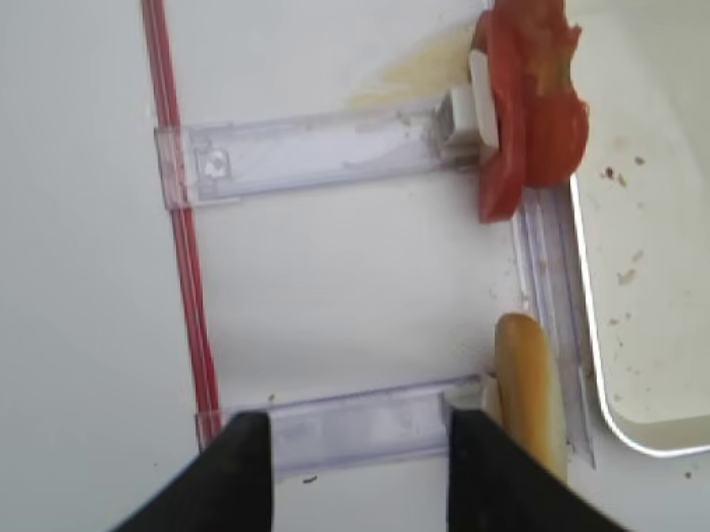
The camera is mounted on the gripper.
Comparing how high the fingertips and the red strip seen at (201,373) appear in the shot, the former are lower.
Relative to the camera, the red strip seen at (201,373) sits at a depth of 335 mm.
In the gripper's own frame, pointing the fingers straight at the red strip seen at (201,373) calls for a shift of 74 mm to the left and 84 mm down.
